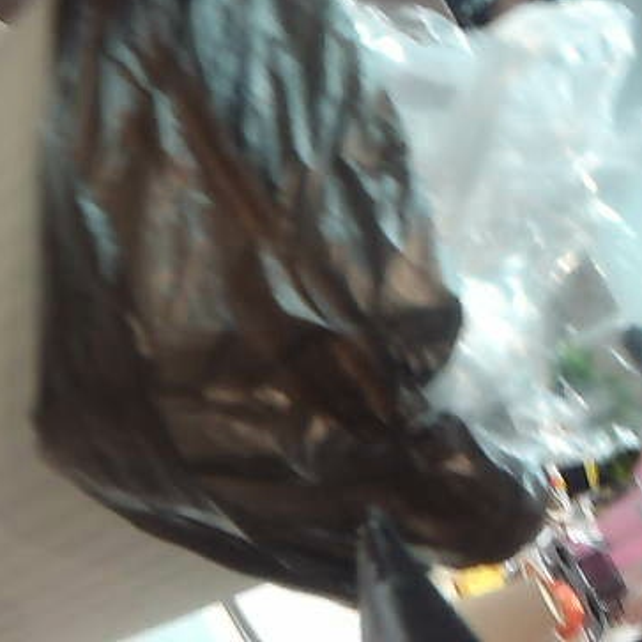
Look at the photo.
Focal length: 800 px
<question>Please find the distance between the black garbage bag at pixel 253,315 and the gripper's fingertips. Use mm.</question>
<answer>About 62mm</answer>
